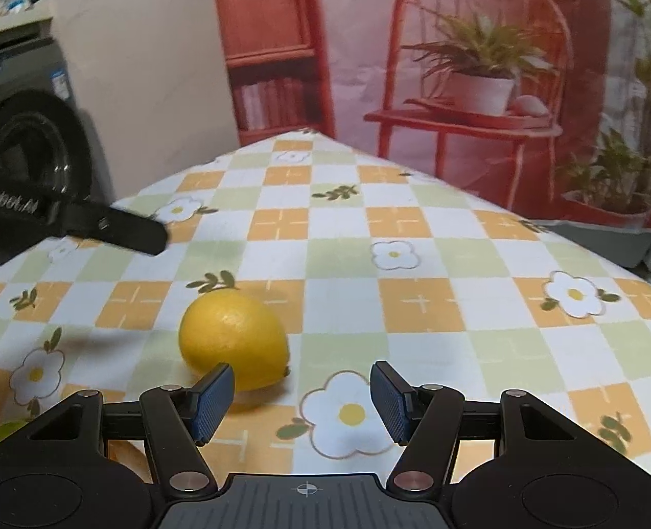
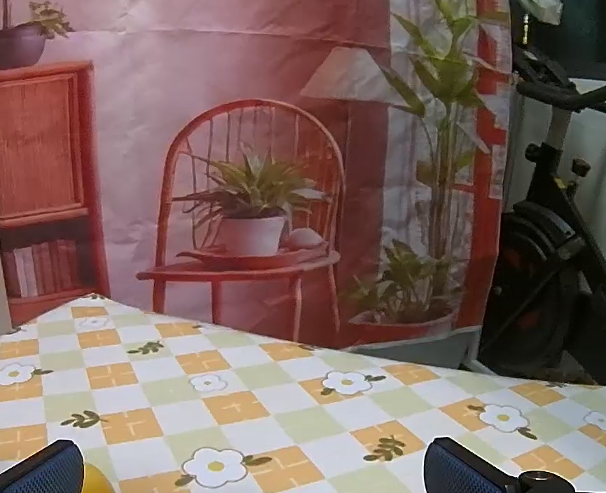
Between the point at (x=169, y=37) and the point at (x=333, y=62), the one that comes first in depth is the point at (x=169, y=37).
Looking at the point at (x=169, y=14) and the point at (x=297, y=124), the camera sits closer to the point at (x=169, y=14).
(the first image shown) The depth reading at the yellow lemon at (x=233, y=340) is 19 centimeters.
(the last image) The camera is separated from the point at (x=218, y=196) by 107 centimeters.
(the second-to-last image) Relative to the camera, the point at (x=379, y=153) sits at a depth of 81 centimeters.
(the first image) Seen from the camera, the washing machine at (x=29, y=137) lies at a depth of 85 centimeters.
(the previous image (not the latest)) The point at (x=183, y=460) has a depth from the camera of 6 centimeters.
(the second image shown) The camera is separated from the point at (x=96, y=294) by 99 centimeters.
